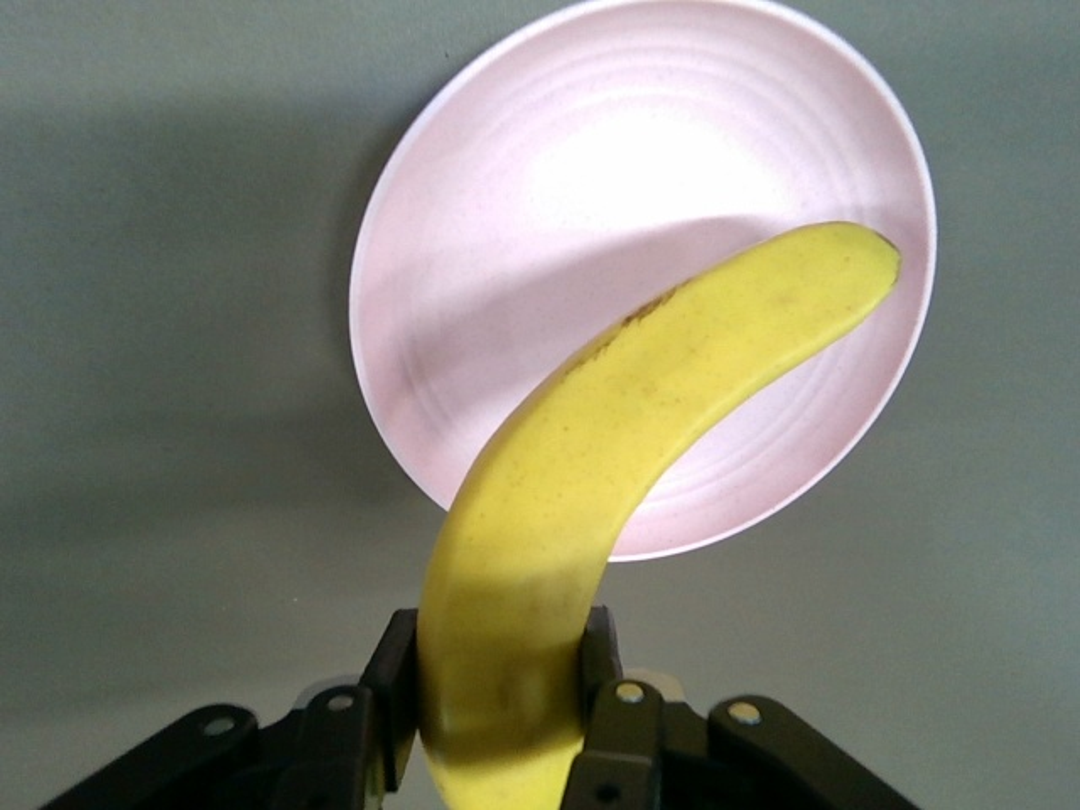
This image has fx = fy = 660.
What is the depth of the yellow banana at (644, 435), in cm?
15.3
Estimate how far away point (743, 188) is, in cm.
21.5
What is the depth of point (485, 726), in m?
0.127
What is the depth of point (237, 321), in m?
0.222
